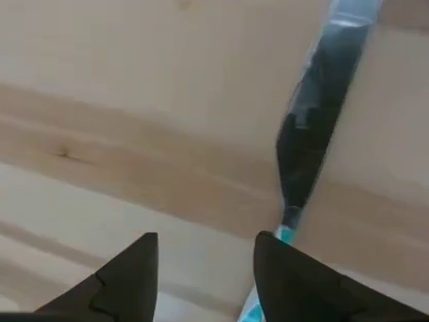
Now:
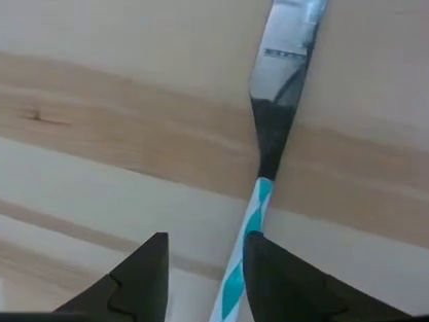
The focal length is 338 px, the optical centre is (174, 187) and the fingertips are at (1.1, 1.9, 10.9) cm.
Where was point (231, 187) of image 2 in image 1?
[252, 231]
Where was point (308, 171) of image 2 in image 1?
[327, 219]
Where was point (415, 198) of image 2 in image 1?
[424, 250]
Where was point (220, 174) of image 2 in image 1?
[243, 219]
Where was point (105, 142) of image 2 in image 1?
[131, 182]
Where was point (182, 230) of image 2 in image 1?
[200, 269]
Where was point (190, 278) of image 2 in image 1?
[205, 313]
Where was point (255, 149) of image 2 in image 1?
[279, 197]
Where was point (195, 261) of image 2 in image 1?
[210, 297]
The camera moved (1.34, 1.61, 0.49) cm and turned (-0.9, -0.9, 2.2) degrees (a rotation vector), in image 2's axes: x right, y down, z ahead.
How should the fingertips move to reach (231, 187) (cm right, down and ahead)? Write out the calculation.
Match in image 1: (252, 231)
Lens distortion: small
With the camera's turn undone = (252, 231) rotated by (0.9, 0.9, -2.2) degrees = (259, 223)
Parallax in y = 223 − 187 = 36 px
Pixels from centre = 223 − 187 = 36 px
Depth = (focal length × move down − pixels from centre × move ahead) ÷ parallax = (338 × 1.61 − 36 × 0.49) ÷ 36 = (544.18 − 17.64) ÷ 36 = 526.54 ÷ 36 = 14.6 cm
Right of the camera = (x − centre x) × depth ÷ focal length = (231 − 174) × 14.6 ÷ 338 = 2.5 cm
Down from the camera = (y − centre y) × depth ÷ focal length = (187 − 187) × 14.6 ÷ 338 = 0.0 cm
From the fingertips = (right, down, depth) − fingertips = (2.5, 0.0, 14.6) − (1.1, 1.9, 10.9) = (1.4, -1.9, 3.7) cm
Would closing now pinch that exact spot? no
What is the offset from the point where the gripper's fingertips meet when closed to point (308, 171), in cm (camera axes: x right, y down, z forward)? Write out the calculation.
Match in image 1: (327, 219)
Lens distortion: small
With the camera's turn undone = (327, 219) rotated by (0.9, 0.9, -2.2) degrees = (334, 208)
Parallax in y = 208 − 171 = 37 px
Pixels from centre = 208 − 187 = 21 px
Depth = (focal length × move down − pixels from centre × move ahead) ÷ parallax = (338 × 1.61 − 21 × 0.49) ÷ 37 = (544.18 − 10.29) ÷ 37 = 533.89 ÷ 37 = 14.4 cm
Right of the camera = (x − centre x) × depth ÷ focal length = (308 − 174) × 14.4 ÷ 338 = 5.7 cm
Down from the camera = (y − centre y) × depth ÷ focal length = (171 − 187) × 14.4 ÷ 338 = -0.7 cm
From the fingertips = (right, down, depth) − fingertips = (5.7, -0.7, 14.4) − (1.1, 1.9, 10.9) = (4.6, -2.6, 3.5) cm
Would closing now pinch that exact spot? no
